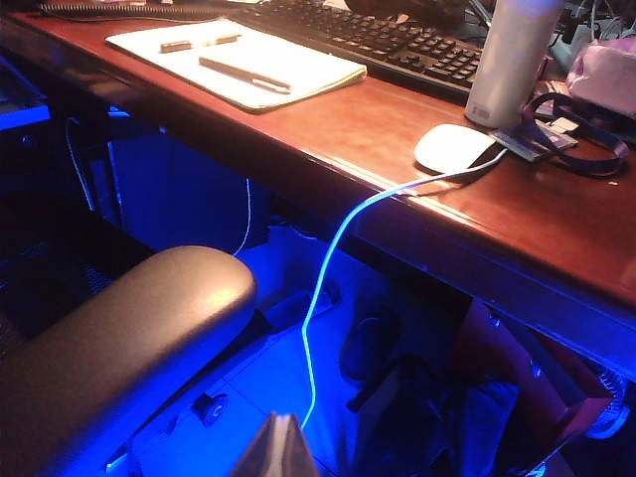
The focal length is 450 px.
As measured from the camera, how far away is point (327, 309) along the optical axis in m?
1.36

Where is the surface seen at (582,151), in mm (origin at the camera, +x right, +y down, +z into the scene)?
(289, -100, 512)

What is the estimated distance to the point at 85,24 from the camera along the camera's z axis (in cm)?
68.2

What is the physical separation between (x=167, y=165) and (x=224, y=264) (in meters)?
0.88

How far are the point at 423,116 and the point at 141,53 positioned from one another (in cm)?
36.8

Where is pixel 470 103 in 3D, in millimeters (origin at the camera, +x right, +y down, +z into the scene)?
(173, -163, 544)

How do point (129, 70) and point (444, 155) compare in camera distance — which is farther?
point (129, 70)

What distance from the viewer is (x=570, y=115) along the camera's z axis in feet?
1.83

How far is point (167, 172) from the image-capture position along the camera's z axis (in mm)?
1176

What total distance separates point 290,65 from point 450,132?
248 mm

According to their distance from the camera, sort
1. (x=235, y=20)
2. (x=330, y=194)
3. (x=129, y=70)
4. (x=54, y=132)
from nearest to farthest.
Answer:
(x=330, y=194)
(x=129, y=70)
(x=235, y=20)
(x=54, y=132)

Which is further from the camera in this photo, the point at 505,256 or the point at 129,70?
the point at 129,70

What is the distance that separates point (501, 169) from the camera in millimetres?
452

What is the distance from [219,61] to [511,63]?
1.122 feet

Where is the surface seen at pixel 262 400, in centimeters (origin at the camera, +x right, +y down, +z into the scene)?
(-16.0, 40.5, 113.5)

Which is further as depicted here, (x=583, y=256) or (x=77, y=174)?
(x=77, y=174)

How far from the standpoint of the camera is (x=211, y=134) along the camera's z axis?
0.51m

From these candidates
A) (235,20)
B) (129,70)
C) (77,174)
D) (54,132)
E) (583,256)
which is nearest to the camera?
(583,256)

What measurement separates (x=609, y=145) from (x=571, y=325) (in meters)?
0.29

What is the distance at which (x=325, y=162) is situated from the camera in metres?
0.43

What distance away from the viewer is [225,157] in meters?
0.51

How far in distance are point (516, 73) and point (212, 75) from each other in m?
0.35

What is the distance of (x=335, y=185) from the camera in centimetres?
42.7
